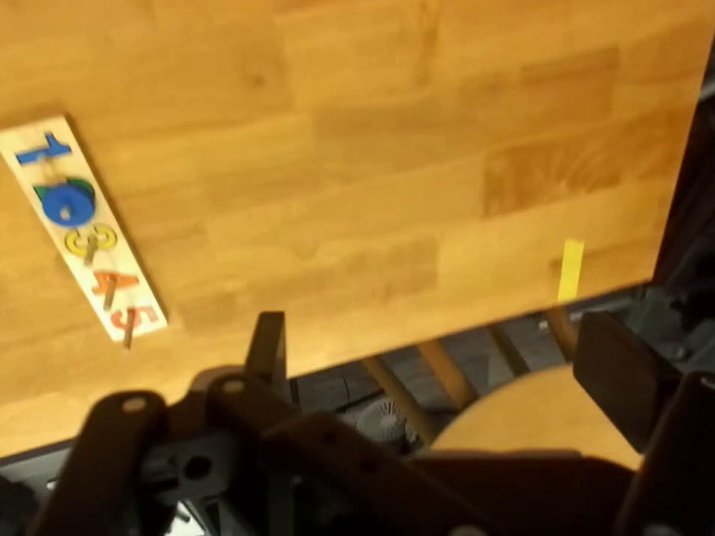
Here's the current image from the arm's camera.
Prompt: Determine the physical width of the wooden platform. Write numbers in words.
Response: Two inches

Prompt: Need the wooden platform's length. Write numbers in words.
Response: Eight inches

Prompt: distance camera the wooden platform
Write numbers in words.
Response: Nineteen inches

